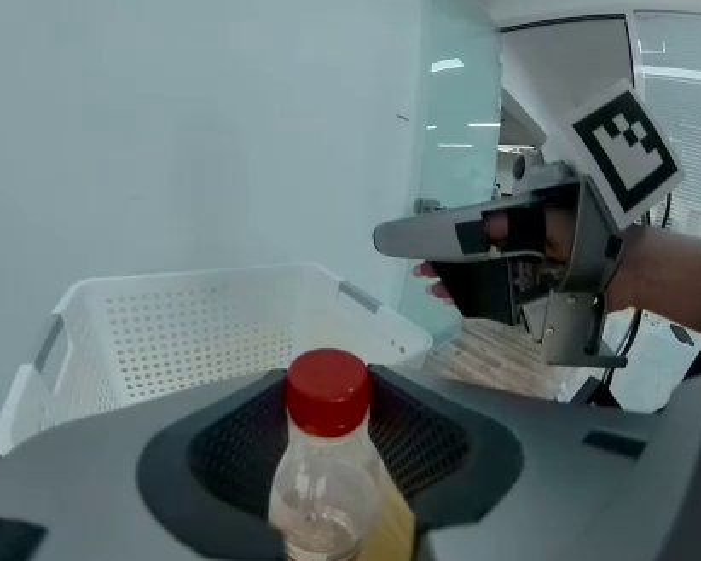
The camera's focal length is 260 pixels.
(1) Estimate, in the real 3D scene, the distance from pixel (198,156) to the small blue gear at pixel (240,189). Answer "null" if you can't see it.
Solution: null
